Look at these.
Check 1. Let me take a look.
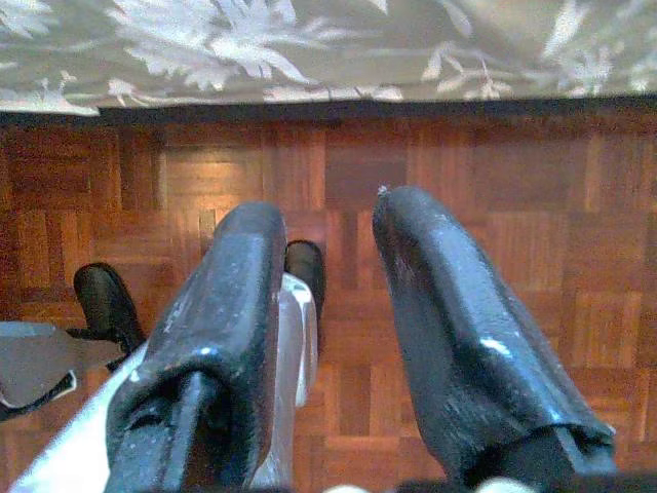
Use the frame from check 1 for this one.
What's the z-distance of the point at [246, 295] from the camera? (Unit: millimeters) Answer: 62 millimeters
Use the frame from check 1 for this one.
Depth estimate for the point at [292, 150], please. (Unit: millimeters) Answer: 673 millimeters
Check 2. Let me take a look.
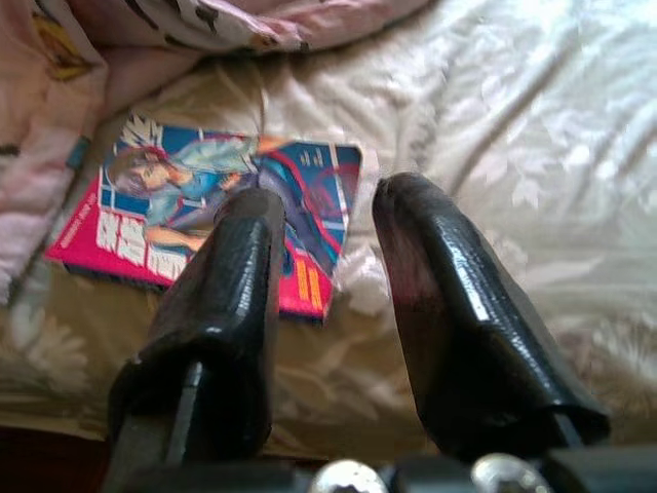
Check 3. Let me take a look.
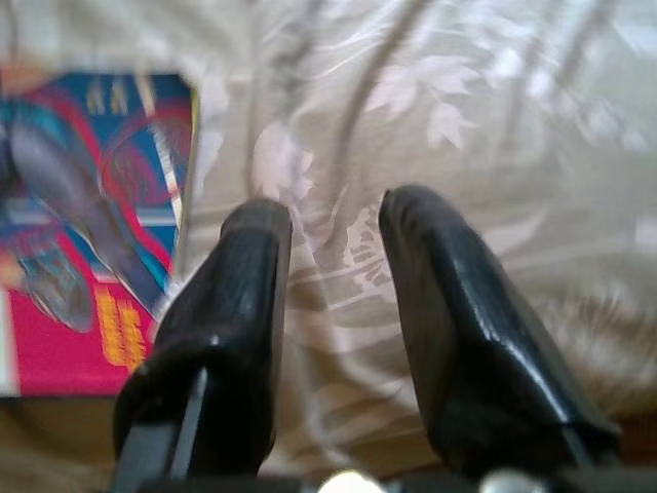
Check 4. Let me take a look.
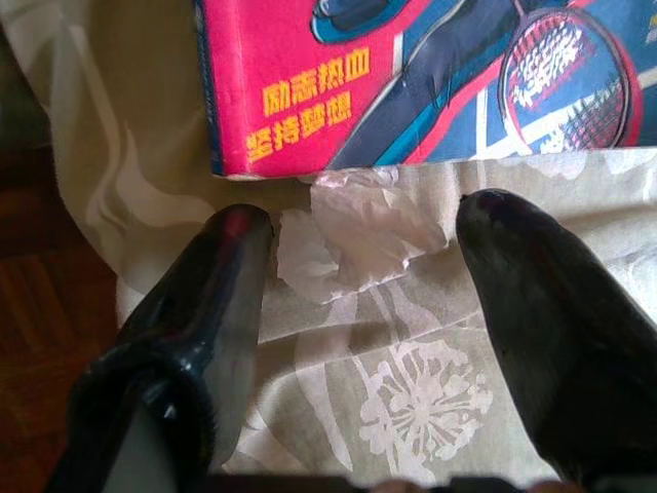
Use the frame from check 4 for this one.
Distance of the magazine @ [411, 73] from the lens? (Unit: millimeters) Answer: 99 millimeters
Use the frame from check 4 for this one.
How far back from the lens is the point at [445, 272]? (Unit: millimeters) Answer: 126 millimeters
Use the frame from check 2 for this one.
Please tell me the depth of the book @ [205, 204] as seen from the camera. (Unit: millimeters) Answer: 336 millimeters
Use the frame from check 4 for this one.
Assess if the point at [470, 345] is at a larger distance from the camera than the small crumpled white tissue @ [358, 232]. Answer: yes
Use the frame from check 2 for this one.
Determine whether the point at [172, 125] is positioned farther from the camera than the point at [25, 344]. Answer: yes
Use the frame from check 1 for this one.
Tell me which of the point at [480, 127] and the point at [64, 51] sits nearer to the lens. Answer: the point at [64, 51]
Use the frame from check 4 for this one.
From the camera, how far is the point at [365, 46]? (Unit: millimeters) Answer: 92 millimeters
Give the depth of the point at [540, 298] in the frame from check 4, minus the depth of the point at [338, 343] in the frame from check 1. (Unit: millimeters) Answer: -643 millimeters
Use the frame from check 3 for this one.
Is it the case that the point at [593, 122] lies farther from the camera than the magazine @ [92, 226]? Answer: yes
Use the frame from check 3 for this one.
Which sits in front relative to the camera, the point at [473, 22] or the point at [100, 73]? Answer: the point at [100, 73]
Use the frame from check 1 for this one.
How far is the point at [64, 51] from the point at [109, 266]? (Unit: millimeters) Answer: 433 millimeters
